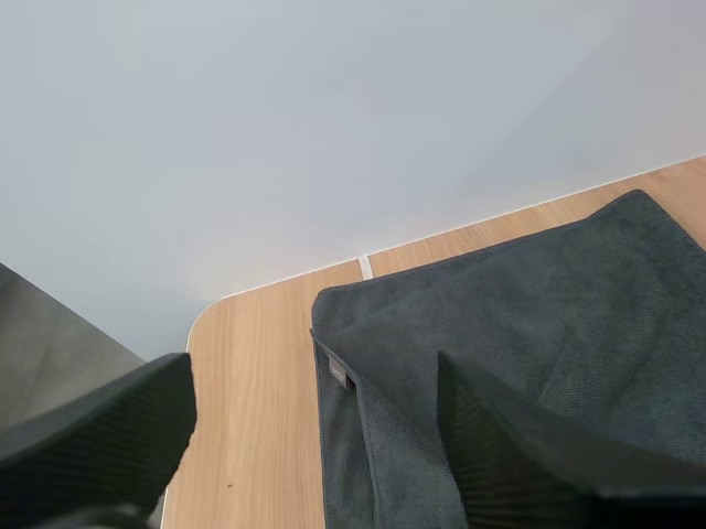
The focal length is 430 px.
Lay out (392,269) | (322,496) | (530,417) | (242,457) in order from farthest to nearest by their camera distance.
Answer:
(392,269) → (242,457) → (322,496) → (530,417)

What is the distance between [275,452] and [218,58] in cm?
32.5

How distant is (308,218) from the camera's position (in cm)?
44.4

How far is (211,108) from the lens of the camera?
339 mm

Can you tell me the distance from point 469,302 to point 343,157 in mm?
183

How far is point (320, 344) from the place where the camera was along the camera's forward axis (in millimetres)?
409

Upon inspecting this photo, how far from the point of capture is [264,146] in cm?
37.3

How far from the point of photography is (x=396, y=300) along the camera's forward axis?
0.442 m

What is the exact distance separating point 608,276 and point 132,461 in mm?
415

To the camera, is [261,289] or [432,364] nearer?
[432,364]

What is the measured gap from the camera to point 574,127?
0.409 m

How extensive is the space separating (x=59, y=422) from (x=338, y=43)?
12.28 inches

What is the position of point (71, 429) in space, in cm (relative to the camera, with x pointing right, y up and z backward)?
(-4.9, -2.9, -7.3)

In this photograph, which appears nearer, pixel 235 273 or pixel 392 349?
pixel 392 349

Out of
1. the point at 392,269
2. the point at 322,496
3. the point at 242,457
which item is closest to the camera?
the point at 322,496

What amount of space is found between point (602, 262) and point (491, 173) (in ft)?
0.450

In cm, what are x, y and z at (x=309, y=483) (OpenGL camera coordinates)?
(-4.2, -18.3, -35.2)

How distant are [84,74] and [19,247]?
209mm

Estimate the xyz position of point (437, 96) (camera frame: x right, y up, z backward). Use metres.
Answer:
(0.066, 0.141, -0.363)

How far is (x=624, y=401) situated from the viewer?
0.321m

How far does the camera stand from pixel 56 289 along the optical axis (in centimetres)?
46.3

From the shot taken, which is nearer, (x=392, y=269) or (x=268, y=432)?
(x=268, y=432)

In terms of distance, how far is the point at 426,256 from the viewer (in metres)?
0.475
